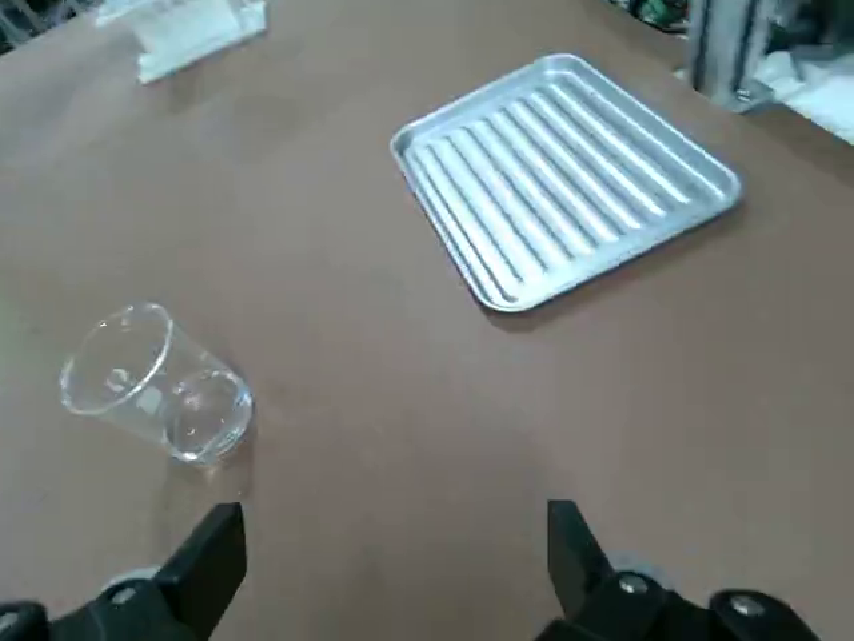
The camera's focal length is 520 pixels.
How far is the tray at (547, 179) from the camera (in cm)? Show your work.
Actual span ≈ 19.6 cm
Opposite edges: (437, 233), (663, 119)
Apparent span = √((663 - 437)² + (233 - 119)²) = 253 px
Depth = focal length × actual span / apparent span = 520 × 19.6 / 253 = 40.3 cm
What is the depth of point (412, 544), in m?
0.294
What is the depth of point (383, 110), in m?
0.548
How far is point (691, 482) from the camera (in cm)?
26.8
